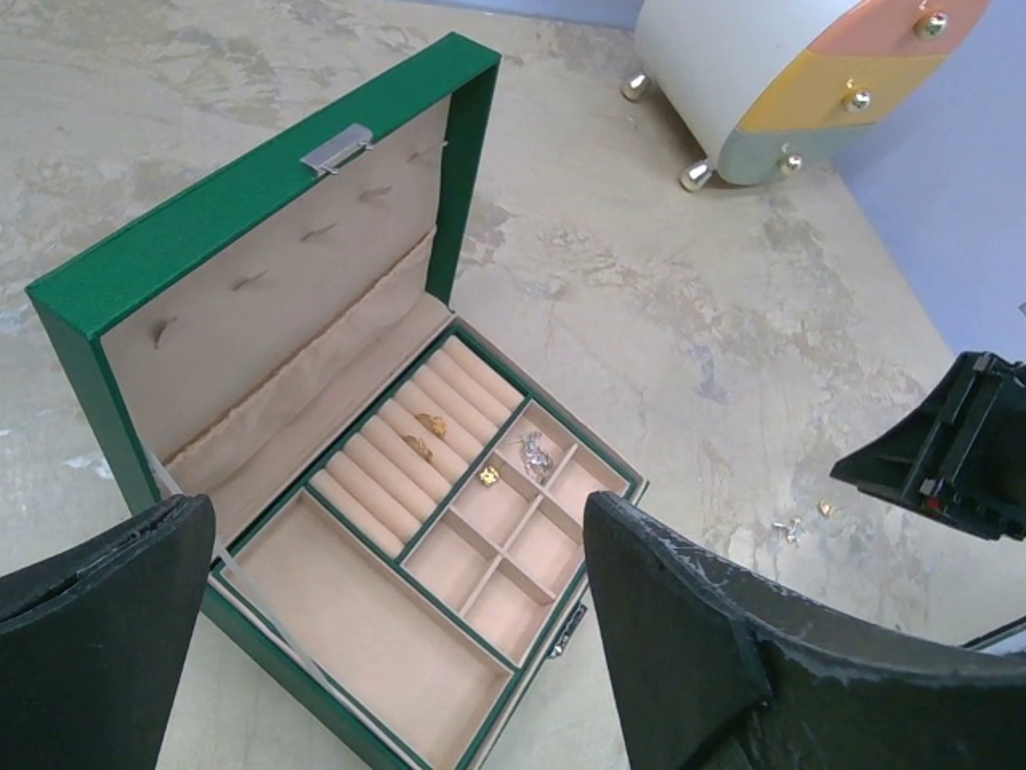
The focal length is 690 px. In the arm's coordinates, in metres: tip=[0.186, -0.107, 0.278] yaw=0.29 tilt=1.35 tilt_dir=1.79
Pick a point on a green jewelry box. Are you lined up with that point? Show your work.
Green jewelry box: at (292, 389)
Where the gripper would land if it went straight down: (267, 659)
Offset right in the picture ~ -0.008 m (as if seen from straight overhead; perspective puts the point's pixel right of the landing spot)
Offset up in the picture ~ 0.121 m
Picture right, in the arm's axes = (cos(yaw), sin(yaw)) = (cos(0.29), sin(0.29)) = (0.958, 0.286)
Picture up, in the arm's axes = (-sin(yaw), cos(yaw)) = (-0.286, 0.958)
Move = offset right * picture right + offset up * picture up = -0.008 * (0.958, 0.286) + 0.121 * (-0.286, 0.958) = (-0.042, 0.114) m
Target = tip + move = (0.186, -0.107) + (-0.042, 0.114) = (0.144, 0.007) m
Length of the move = sqrt((-0.042)**2 + 0.114**2) = 0.121 m
Lined up (within 0.02 m)? 0.121 >= 0.02, so no
